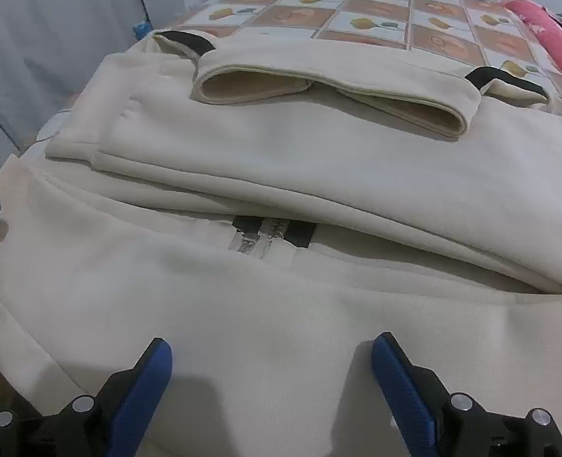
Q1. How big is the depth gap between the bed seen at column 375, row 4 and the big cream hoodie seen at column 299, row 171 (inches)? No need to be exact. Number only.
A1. 9

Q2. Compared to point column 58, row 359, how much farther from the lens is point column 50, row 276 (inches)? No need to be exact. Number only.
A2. 1

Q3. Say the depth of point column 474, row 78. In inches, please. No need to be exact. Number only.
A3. 7

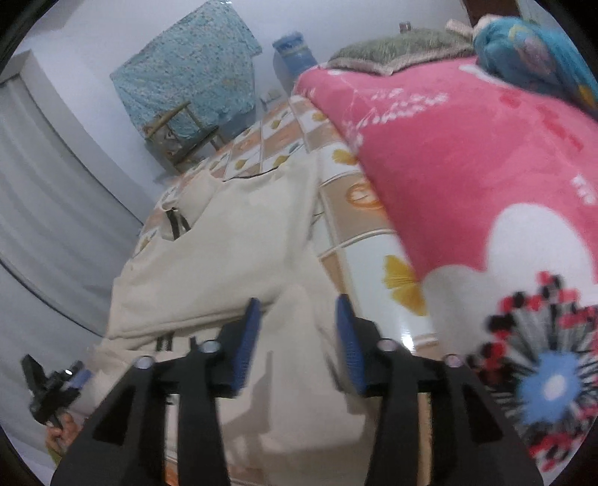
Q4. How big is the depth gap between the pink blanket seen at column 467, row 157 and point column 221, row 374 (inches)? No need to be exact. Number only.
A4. 3

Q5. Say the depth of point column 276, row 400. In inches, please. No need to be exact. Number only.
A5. 6

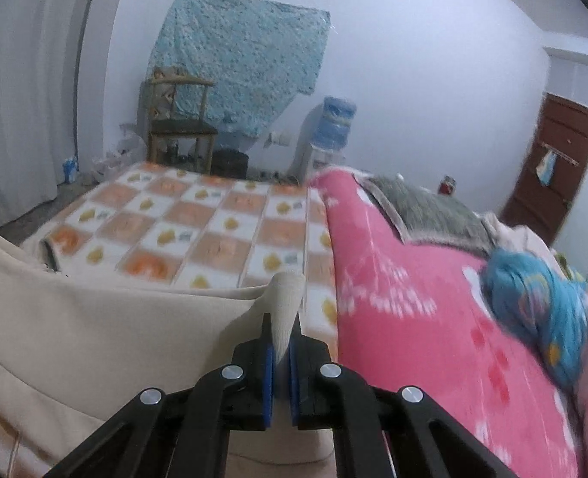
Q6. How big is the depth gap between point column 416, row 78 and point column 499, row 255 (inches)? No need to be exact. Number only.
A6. 43

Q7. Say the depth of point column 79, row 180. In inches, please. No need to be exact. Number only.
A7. 53

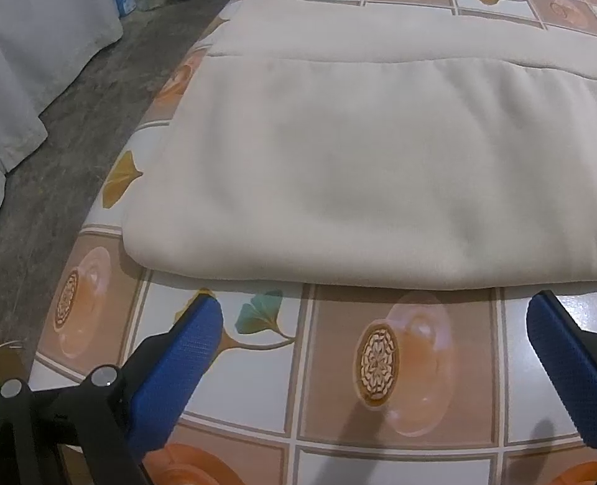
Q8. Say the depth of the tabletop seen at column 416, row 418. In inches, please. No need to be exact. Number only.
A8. 6

